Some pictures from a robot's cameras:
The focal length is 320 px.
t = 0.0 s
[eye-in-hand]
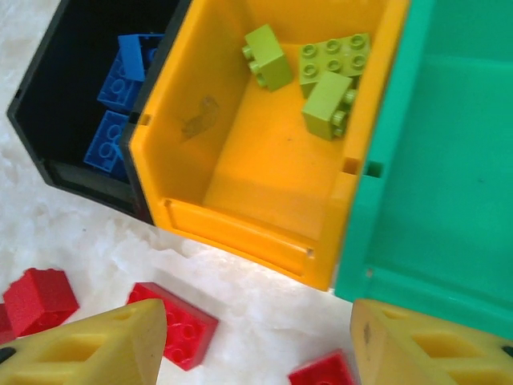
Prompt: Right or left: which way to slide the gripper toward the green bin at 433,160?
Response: right

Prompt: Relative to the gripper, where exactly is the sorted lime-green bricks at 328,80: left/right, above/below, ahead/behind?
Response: 45 millimetres right, 52 millimetres up, 139 millimetres forward

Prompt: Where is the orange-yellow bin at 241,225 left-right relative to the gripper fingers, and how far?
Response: 9 millimetres left

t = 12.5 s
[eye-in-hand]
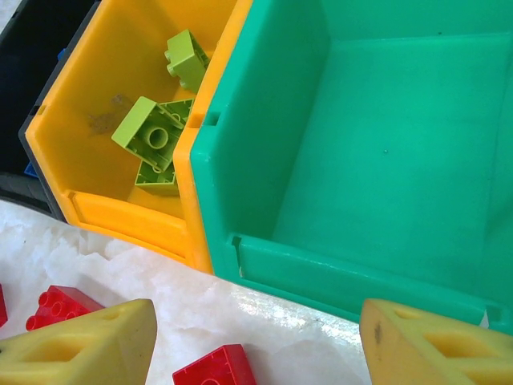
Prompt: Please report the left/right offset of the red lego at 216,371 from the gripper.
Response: 19 millimetres left

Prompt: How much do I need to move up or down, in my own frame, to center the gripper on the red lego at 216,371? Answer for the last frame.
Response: 65 millimetres down

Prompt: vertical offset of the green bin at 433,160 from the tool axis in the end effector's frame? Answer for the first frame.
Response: 8 millimetres up

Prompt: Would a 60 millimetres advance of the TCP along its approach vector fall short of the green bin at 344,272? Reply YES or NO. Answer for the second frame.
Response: NO

